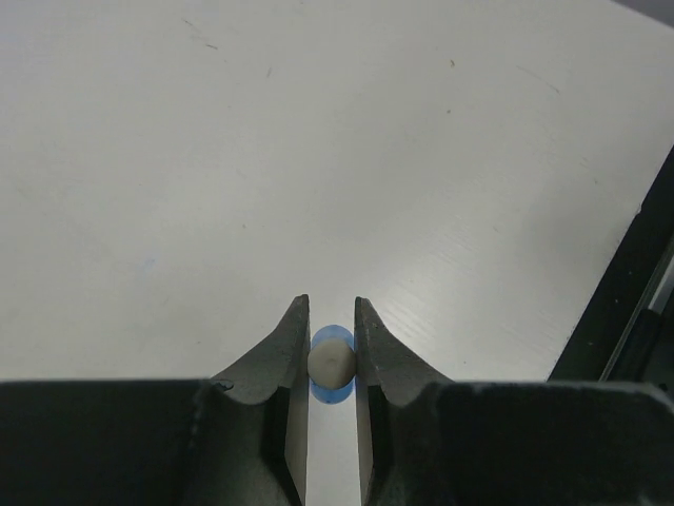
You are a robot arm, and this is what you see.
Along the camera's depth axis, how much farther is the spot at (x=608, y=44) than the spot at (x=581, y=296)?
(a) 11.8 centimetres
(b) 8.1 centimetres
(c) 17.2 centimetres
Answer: (b) 8.1 centimetres
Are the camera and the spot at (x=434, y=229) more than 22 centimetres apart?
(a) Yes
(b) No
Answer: (a) Yes
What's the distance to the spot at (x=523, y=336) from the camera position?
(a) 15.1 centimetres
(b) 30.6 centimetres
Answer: (b) 30.6 centimetres
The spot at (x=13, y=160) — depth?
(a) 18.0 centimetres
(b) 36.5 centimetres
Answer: (b) 36.5 centimetres
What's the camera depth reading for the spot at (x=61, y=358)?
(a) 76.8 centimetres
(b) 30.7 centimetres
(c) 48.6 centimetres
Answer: (b) 30.7 centimetres
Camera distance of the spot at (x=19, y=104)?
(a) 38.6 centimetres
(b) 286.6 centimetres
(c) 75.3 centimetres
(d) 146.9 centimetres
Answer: (a) 38.6 centimetres
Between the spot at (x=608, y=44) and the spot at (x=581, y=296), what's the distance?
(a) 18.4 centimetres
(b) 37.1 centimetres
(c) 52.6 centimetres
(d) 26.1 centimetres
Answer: (d) 26.1 centimetres
